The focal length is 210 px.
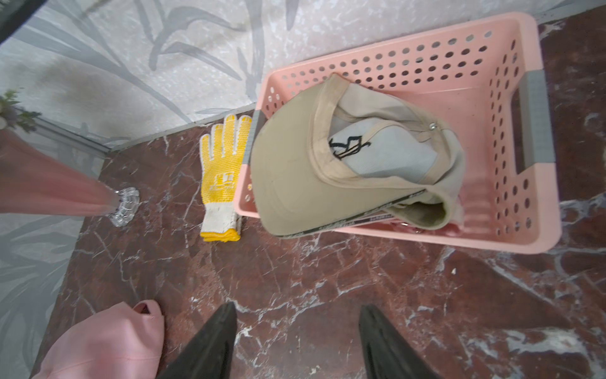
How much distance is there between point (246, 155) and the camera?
295 millimetres

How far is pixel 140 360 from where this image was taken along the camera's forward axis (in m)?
0.33

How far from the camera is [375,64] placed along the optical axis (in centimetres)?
28.1

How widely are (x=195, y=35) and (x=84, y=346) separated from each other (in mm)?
466

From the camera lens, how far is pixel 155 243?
448mm

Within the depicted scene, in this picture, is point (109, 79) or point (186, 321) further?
point (109, 79)

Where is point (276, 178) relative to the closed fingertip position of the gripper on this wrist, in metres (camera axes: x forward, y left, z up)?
(0.158, 0.024, 0.064)

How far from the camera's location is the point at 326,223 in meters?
0.17

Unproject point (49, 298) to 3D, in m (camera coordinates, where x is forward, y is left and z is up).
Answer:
(0.580, 0.673, -0.275)

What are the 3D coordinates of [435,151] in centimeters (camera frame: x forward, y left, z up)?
(21.3, -14.0, 3.7)

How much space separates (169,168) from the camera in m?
0.50

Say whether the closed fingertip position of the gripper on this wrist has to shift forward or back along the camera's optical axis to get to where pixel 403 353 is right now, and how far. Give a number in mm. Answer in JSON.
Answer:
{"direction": "back", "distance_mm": 31}

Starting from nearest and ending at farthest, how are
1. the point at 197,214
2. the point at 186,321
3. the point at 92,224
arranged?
the point at 186,321 → the point at 197,214 → the point at 92,224

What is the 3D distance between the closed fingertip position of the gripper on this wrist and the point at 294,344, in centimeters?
22.5

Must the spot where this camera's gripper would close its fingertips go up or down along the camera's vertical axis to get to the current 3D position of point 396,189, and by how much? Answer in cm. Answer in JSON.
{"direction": "up", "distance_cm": 5.1}

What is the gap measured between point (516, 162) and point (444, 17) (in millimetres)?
226

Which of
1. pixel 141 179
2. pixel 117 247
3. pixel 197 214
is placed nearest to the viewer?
pixel 197 214

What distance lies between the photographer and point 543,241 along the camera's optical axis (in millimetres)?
148

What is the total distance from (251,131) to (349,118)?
0.14 meters

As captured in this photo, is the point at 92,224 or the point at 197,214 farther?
the point at 92,224

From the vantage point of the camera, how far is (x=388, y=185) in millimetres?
184

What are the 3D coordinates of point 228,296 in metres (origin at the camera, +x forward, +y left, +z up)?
(0.337, 0.107, -0.155)

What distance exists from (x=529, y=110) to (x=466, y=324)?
0.19 meters

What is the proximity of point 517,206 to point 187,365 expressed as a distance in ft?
0.84

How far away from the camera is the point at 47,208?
1.280 ft

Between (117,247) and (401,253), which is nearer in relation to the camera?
(401,253)
